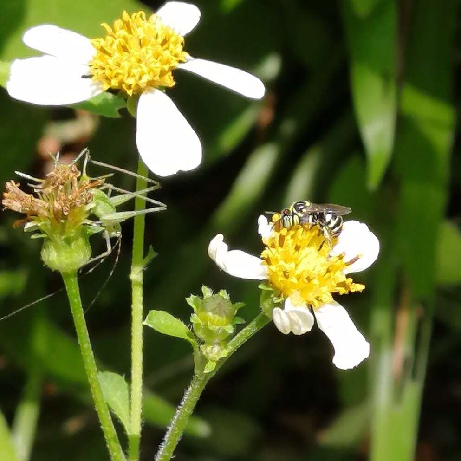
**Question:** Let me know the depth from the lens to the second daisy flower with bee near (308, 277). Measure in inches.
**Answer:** 6.3

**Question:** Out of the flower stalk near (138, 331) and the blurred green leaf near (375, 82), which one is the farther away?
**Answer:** blurred green leaf

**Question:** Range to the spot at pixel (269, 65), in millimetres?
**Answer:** 254

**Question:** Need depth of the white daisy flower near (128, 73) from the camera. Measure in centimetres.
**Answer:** 16.1

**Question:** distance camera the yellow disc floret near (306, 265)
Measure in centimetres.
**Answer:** 16.1

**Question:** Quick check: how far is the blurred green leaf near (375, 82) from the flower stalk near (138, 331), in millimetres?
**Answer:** 85

